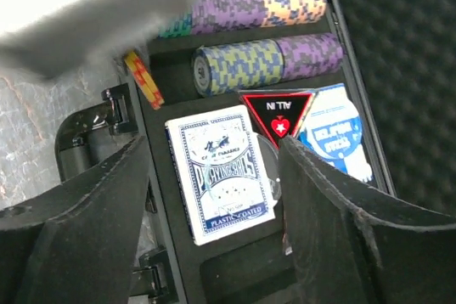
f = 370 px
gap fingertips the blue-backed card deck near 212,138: 12.6 centimetres
